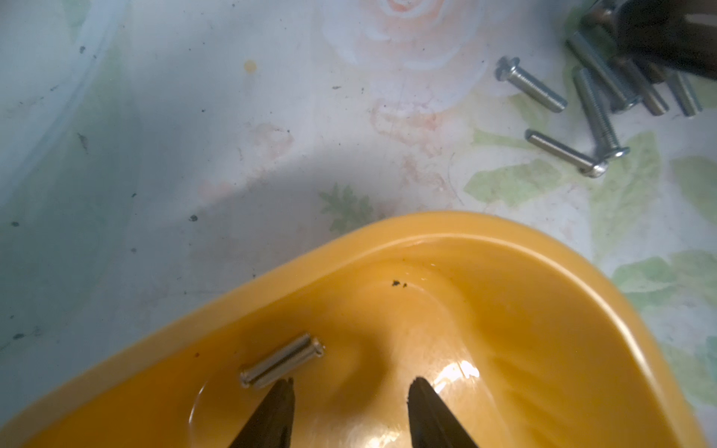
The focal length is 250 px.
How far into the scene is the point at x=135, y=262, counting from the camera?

11.2 centimeters

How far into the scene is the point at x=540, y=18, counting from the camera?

12.1 centimeters

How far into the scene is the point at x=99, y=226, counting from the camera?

11.2 centimeters

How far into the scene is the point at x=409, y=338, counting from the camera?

11.3 centimeters

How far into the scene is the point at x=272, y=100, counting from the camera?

11.6 centimeters

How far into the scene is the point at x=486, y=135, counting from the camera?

11.8 centimeters

